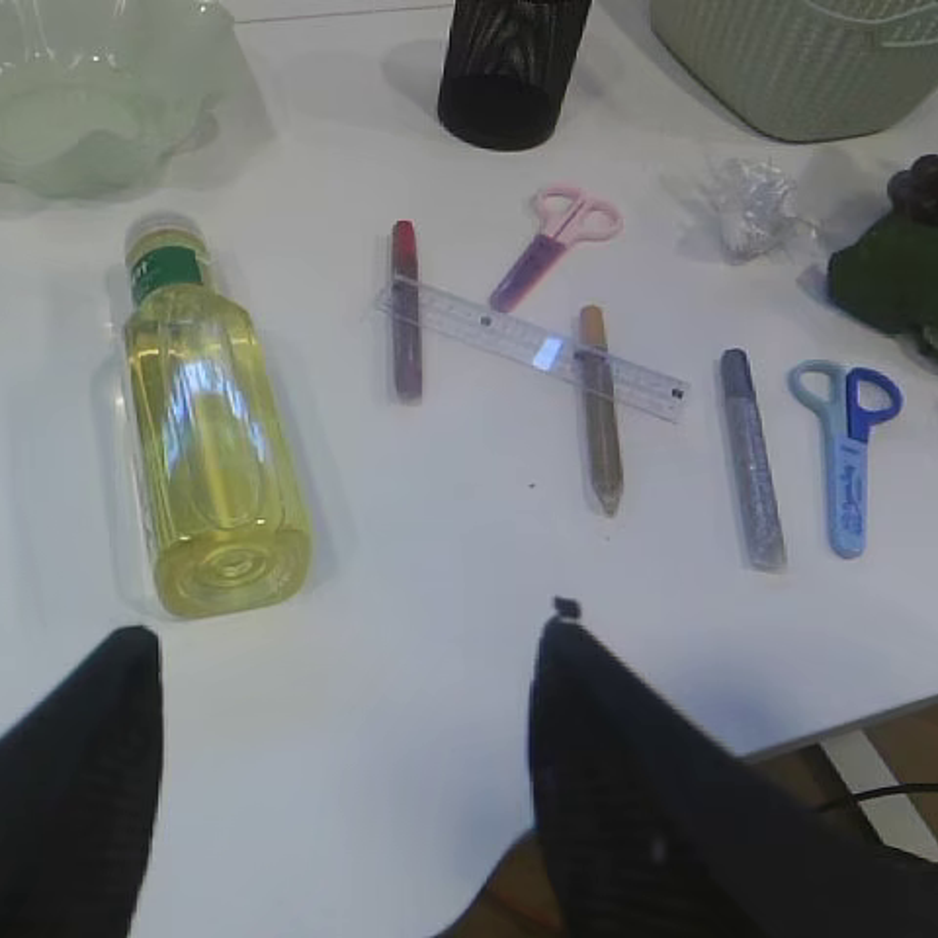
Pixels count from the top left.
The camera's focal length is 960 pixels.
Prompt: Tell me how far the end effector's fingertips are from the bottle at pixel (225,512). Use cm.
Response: 24.3 cm

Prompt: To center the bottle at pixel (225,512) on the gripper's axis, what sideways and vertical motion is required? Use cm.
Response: left by 4.3 cm, down by 8.3 cm

